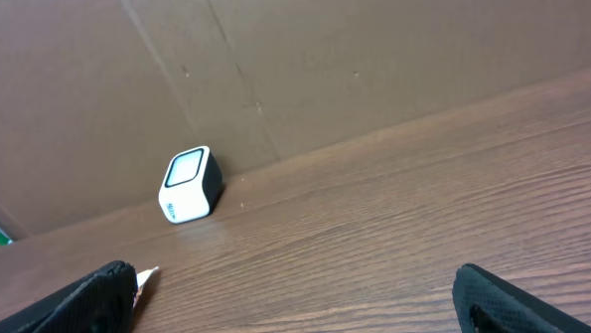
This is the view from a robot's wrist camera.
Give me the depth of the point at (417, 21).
51.3 cm.
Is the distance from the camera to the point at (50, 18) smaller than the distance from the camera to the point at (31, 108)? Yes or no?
Yes.
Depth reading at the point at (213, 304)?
37.3 cm.
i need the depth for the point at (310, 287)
34.0 cm.
